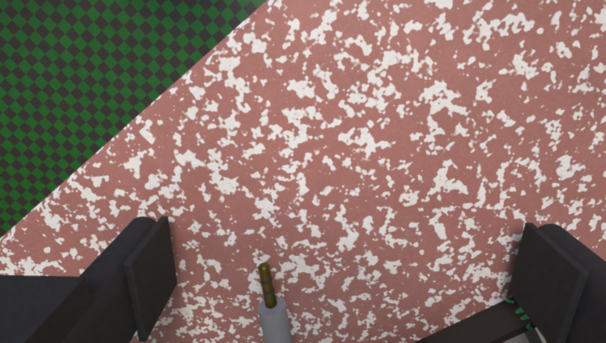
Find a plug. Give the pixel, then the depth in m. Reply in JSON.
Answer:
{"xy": [272, 310], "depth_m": 0.106}

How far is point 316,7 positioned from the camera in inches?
3.40

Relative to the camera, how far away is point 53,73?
86.2 cm

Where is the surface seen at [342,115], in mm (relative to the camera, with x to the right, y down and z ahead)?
(10, -14, 94)

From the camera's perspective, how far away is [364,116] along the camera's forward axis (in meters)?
0.094

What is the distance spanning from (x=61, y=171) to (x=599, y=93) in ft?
3.587

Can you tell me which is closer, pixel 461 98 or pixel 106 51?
pixel 461 98

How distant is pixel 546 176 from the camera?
0.100 meters

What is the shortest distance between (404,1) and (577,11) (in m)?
0.041

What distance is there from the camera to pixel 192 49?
0.845 m

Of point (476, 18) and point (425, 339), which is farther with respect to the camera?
point (425, 339)

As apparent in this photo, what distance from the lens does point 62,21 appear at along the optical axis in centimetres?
82.6

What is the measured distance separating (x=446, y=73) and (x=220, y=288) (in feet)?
0.286

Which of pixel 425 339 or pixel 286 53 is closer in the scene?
pixel 286 53

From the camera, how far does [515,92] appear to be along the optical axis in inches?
3.64

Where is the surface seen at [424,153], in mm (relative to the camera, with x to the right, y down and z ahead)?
(32, -5, 98)

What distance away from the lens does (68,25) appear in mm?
829

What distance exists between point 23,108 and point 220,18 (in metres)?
0.532
